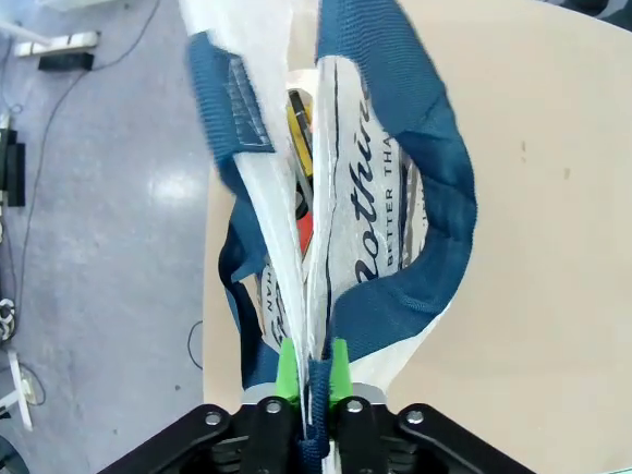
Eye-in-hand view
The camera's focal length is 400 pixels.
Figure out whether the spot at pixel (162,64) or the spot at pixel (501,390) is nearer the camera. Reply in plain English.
Between the spot at pixel (162,64) and the spot at pixel (501,390), the nearer to the camera turns out to be the spot at pixel (501,390).
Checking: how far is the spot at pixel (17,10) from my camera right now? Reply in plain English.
The camera is separated from the spot at pixel (17,10) by 1.26m.
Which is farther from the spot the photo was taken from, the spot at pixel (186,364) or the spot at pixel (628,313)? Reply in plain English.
Of the two, the spot at pixel (186,364) and the spot at pixel (628,313), the farther is the spot at pixel (186,364).
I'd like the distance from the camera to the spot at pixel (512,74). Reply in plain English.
Along the camera's viewing axis, the spot at pixel (512,74) is 0.35m out.
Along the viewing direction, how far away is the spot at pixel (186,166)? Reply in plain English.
As far as I can tell, the spot at pixel (186,166) is 1.28m from the camera.
